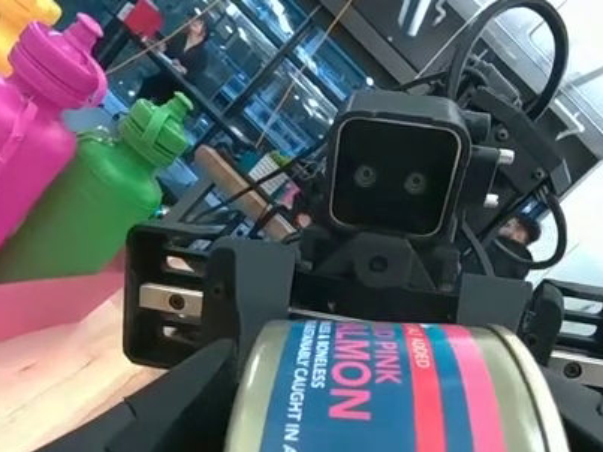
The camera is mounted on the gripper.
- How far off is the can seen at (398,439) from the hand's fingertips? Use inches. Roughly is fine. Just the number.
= 2
